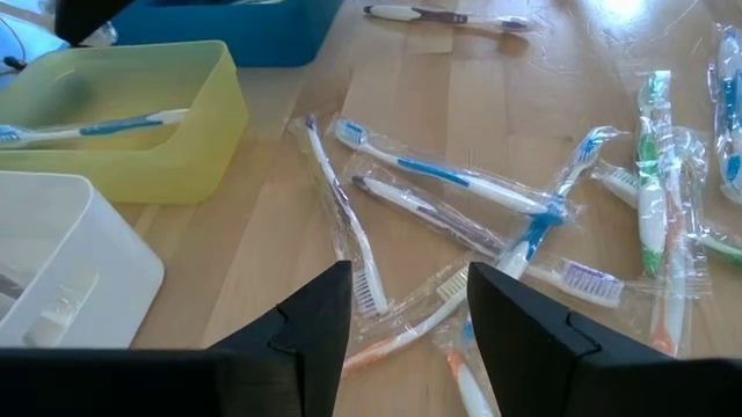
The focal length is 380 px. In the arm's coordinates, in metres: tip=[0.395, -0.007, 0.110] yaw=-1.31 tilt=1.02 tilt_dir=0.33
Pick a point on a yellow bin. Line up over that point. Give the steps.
Yellow bin: pixel (175, 139)
Spot straight below the gripper: (418, 380)
Gap right in the image ≈ -0.147 m
Gap up in the image ≈ 0.136 m
Image right, in the arm's axes = (cos(yaw), sin(yaw)) = (cos(-1.31), sin(-1.31)) = (0.258, -0.966)
Image up, in the arm's axes = (-sin(yaw), cos(yaw)) = (0.966, 0.258)
Move = gap right × image right + gap up × image up = -0.147 × (0.258, -0.966) + 0.136 × (0.966, 0.258) = (0.093, 0.177) m
New position = tip + move = (0.395, -0.007) + (0.093, 0.177) = (0.488, 0.170) m
Distance to move = √(0.093² + 0.177²) = 0.200 m
Already lined up (within 0.02 m)? 0.200 ≥ 0.02, so no
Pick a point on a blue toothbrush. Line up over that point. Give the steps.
Blue toothbrush: pixel (94, 130)
Spot straight below the gripper: (418, 380)
Gap right in the image ≈ -0.246 m
Gap up in the image ≈ 0.186 m
Image right, in the arm's axes = (cos(yaw), sin(yaw)) = (cos(-1.31), sin(-1.31)) = (0.258, -0.966)
Image up, in the arm's axes = (-sin(yaw), cos(yaw)) = (0.966, 0.258)
Move = gap right × image right + gap up × image up = -0.246 × (0.258, -0.966) + 0.186 × (0.966, 0.258) = (0.116, 0.286) m
New position = tip + move = (0.395, -0.007) + (0.116, 0.286) = (0.511, 0.279) m
Distance to move = √(0.116² + 0.286²) = 0.309 m
Already lined up (within 0.02 m)? 0.309 ≥ 0.02, so no
